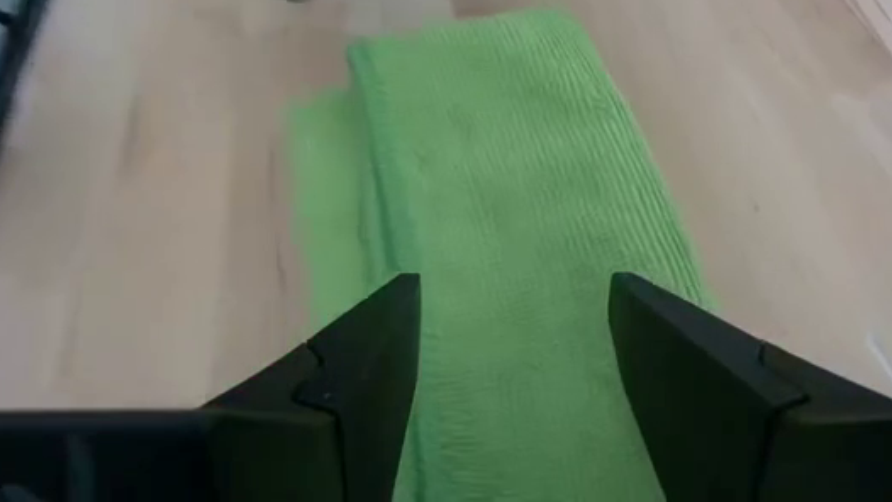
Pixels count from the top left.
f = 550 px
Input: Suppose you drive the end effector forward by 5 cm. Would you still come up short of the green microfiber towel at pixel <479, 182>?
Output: Yes
